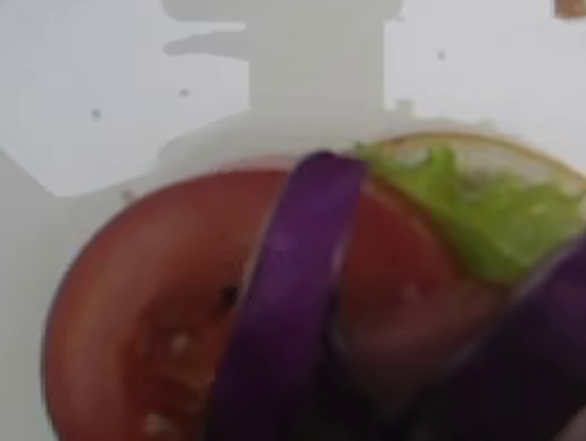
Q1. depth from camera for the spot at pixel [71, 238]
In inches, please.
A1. I'd estimate 7.0 inches.

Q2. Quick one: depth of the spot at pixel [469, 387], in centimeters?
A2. 11.7 centimeters.

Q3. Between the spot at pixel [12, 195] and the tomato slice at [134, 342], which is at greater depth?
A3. The spot at pixel [12, 195] is farther.

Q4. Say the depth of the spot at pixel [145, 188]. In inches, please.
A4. It's about 7.0 inches away.

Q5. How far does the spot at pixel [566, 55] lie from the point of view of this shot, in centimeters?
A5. About 17.1 centimeters from the camera.

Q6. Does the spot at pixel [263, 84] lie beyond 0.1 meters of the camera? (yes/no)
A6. yes

